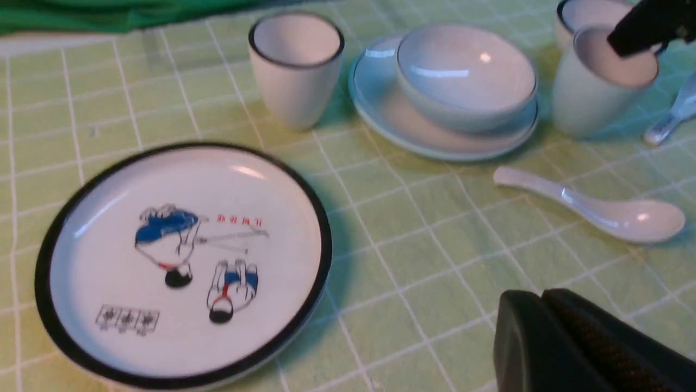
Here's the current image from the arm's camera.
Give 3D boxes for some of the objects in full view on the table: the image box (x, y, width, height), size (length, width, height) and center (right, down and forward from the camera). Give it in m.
- white plate with black rim: [35, 142, 297, 248]; [0.183, 0.182, 0.023]; [-0.106, 0.040, 0.338] m

